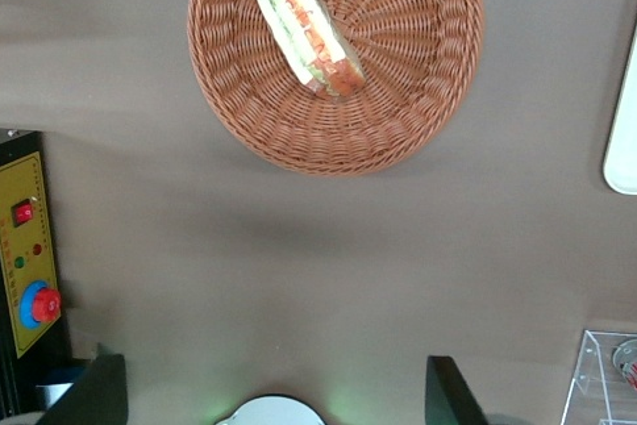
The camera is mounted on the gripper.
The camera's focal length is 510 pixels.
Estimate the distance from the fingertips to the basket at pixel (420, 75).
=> 45.0 cm
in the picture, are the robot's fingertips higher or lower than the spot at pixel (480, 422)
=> higher
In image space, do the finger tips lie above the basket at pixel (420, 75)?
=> no
